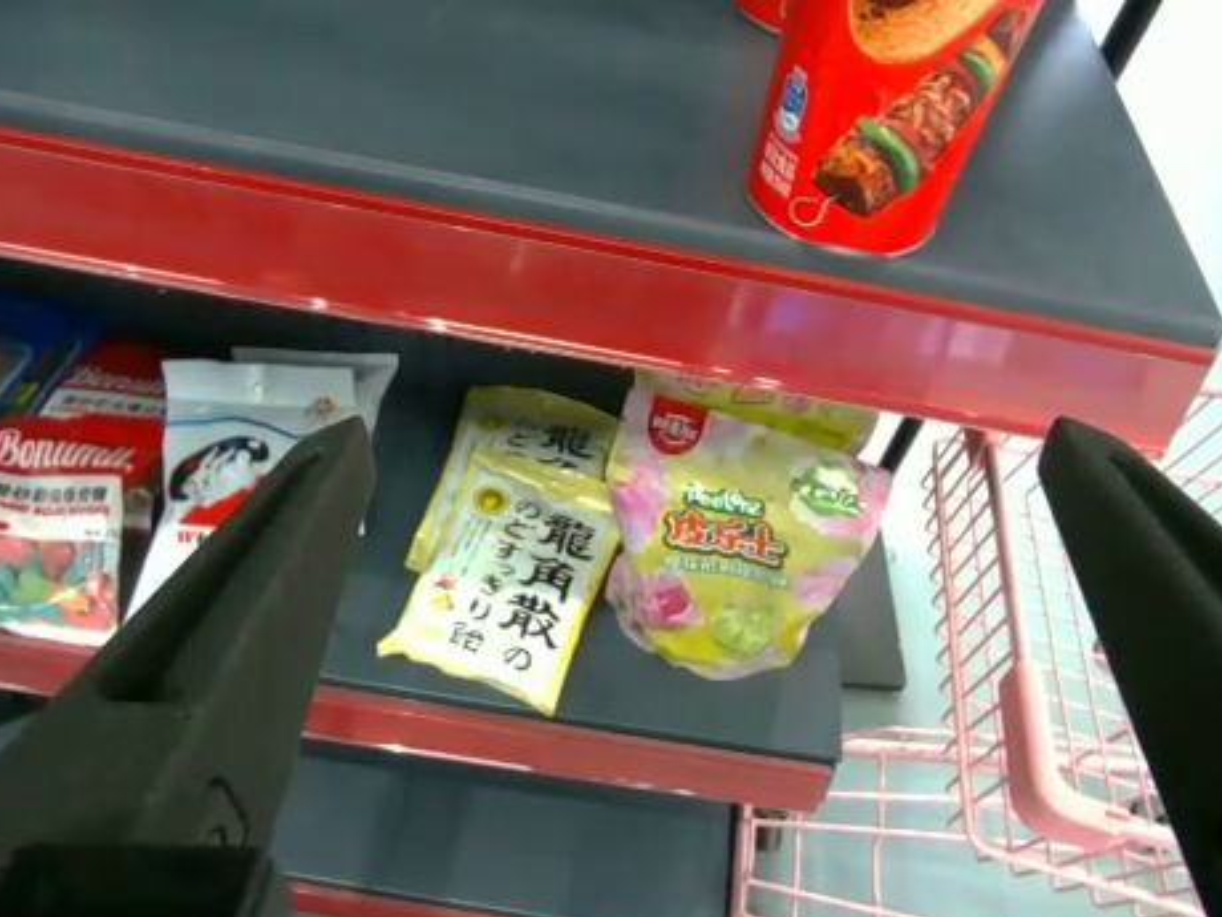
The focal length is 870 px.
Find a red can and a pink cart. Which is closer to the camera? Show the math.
Red can: pixel (891, 107), depth ≈ 23.7 cm
Pink cart: pixel (1040, 756), depth ≈ 40.7 cm
Comparison: 23.7 < 40.7
Closer: red can
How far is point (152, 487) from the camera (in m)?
0.641
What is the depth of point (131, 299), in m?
0.750
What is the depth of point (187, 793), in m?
0.075
